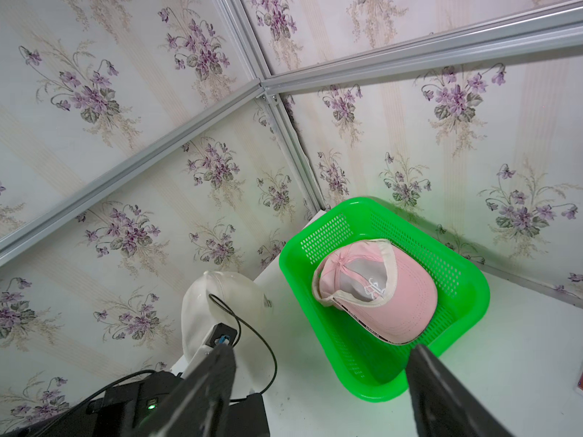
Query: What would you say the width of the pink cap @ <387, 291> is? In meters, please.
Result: The width across the pink cap @ <387, 291> works out to 0.171 m.
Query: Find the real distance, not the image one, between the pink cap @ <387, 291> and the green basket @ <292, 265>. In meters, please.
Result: As the crow flies, the pink cap @ <387, 291> to the green basket @ <292, 265> is 0.219 m.
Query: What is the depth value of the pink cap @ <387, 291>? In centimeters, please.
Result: Seen from the camera, the pink cap @ <387, 291> lies at a depth of 50.1 cm.
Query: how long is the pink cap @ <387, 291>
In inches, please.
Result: In real life, the pink cap @ <387, 291> is about 9.6 in long.
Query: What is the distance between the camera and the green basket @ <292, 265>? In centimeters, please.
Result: From the lens, the green basket @ <292, 265> is about 58.1 cm away.
